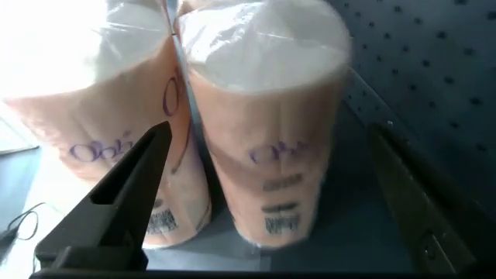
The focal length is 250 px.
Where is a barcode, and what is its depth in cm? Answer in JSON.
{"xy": [280, 225], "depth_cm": 19.3}
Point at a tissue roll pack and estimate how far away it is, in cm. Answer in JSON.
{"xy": [91, 84], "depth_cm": 10.0}
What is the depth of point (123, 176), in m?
0.09
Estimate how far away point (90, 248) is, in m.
0.06
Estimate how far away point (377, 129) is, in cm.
11.1
